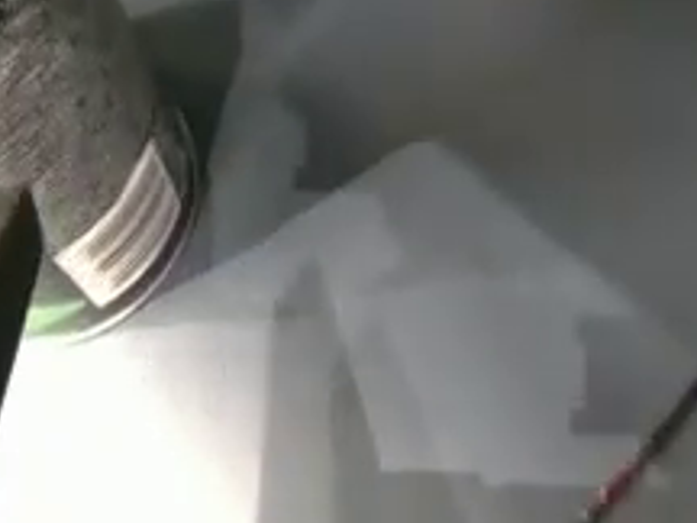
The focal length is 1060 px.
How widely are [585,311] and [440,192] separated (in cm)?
3.9

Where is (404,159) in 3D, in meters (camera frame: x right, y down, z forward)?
(0.012, -0.022, 0.225)

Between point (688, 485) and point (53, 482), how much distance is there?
121mm

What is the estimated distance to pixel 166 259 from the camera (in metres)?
0.212

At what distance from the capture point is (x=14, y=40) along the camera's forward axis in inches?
4.82

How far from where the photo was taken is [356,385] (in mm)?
208

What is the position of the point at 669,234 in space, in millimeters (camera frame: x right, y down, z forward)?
(67, -6, 217)

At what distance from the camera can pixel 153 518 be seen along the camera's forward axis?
200mm

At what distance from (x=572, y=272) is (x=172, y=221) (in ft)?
0.266

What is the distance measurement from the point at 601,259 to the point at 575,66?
0.151 feet

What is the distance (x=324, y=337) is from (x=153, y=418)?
0.037m

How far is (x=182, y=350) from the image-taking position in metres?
0.212

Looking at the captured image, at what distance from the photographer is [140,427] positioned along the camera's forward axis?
20.7 centimetres

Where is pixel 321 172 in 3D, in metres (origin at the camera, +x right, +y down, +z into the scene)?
(-0.006, -0.019, 0.225)

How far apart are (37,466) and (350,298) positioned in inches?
2.71

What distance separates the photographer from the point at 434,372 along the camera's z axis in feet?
0.683

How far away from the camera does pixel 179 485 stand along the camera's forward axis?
202mm

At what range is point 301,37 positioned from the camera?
0.237 meters
